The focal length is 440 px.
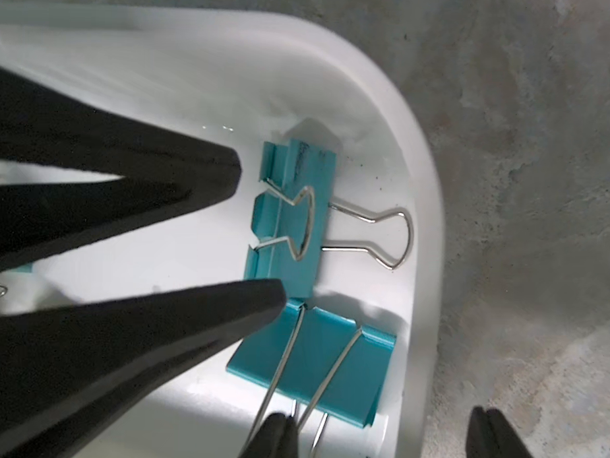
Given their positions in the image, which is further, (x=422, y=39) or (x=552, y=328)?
(x=422, y=39)

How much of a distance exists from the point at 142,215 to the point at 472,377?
118mm

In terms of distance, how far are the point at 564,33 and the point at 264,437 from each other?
15.8 centimetres

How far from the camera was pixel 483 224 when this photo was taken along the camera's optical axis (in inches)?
6.09

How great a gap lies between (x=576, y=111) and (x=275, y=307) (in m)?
0.121

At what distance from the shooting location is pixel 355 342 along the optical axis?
0.162 meters

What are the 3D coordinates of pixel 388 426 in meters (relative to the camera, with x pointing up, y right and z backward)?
(-0.069, 0.032, -0.161)

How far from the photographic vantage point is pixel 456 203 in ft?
0.522

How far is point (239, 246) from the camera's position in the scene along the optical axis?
18.5 cm

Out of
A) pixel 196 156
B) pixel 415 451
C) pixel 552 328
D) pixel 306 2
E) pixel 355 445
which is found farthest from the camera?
pixel 306 2

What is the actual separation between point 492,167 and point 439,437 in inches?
3.66

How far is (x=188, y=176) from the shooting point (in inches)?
4.74

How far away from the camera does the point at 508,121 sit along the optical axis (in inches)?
6.08

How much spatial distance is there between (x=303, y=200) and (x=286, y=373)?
5.9 cm

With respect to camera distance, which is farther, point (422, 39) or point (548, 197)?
point (422, 39)

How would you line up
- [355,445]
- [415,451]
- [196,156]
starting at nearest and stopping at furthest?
[415,451] → [196,156] → [355,445]

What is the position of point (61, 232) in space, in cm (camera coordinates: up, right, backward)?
(-0.1, -6.4, -13.0)

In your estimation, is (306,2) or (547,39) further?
(306,2)

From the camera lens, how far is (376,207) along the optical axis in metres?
0.165

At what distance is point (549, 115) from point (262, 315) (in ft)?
0.390

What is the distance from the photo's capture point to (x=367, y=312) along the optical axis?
0.166m

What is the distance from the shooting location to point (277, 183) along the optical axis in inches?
6.52

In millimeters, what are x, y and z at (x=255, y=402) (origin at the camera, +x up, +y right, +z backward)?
(-65, -19, -178)
